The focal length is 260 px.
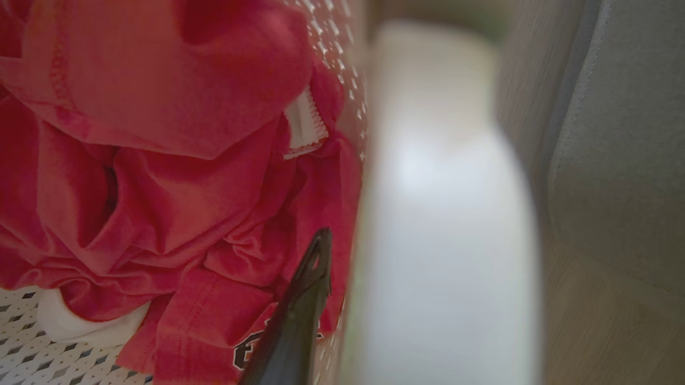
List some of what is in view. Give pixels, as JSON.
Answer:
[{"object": "red clothes", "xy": [161, 160]}, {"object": "sofa", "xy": [621, 160]}, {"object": "blurred white handle", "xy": [444, 224]}]

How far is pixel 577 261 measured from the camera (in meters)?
0.215

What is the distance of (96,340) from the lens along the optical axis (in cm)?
17.7

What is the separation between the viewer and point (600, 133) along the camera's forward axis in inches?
8.72

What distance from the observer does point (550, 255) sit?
9.26 inches
